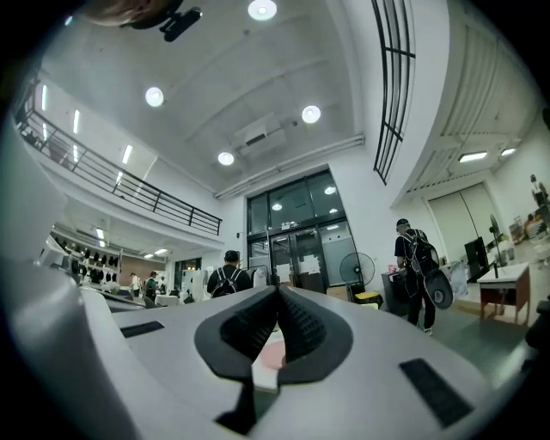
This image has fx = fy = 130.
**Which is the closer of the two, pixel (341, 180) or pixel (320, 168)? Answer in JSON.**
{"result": "pixel (341, 180)"}

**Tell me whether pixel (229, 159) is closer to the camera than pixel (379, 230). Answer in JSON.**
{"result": false}

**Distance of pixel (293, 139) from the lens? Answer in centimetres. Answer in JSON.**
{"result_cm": 492}

